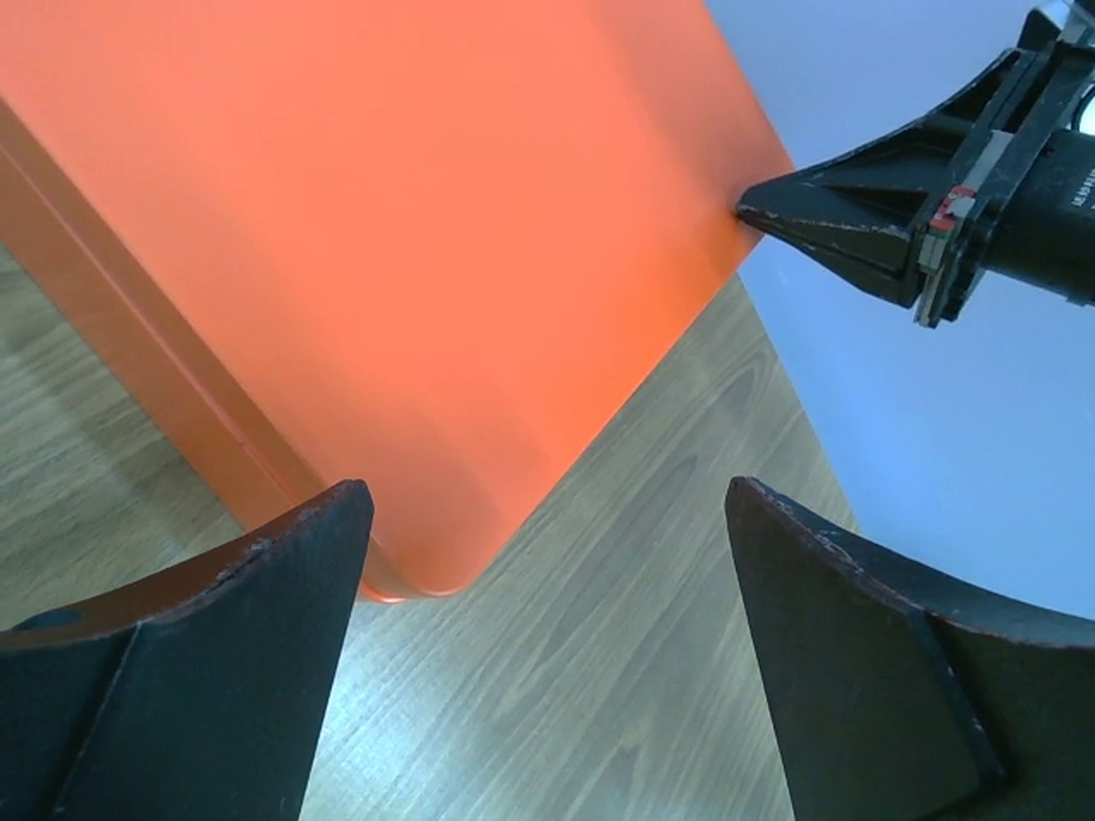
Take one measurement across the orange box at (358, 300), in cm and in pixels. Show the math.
Real span ~ 22.1 cm
Edge pixels: (55, 300), (709, 300)
Apparent span = 709 - 55 = 654 px
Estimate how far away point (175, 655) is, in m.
0.076
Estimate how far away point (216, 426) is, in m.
0.172
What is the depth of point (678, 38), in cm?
31.9
